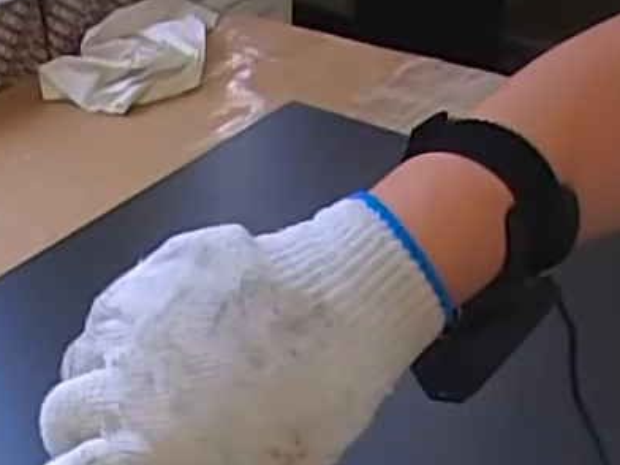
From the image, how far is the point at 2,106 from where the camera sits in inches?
48.40

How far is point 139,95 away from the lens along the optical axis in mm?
1193

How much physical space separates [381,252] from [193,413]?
80 mm

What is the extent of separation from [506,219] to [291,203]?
0.654 metres

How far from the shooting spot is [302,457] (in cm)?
30.7

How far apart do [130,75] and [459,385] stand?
92.9 centimetres

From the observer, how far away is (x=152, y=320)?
30.3 centimetres

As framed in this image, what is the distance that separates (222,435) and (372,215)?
0.290 feet

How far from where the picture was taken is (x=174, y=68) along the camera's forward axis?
48.13 inches

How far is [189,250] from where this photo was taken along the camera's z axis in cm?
31.7

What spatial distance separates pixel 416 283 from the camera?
30.5 cm

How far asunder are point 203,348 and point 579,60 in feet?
0.623

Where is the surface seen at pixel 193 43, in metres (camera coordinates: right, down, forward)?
(-0.171, -0.271, 1.309)

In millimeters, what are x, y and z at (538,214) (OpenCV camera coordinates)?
(79, -7, 338)

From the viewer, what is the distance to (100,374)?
0.306 m

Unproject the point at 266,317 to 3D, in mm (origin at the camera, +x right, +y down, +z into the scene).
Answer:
(-15, 27, 294)

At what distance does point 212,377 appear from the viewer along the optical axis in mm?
290

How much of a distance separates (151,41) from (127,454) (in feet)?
3.491
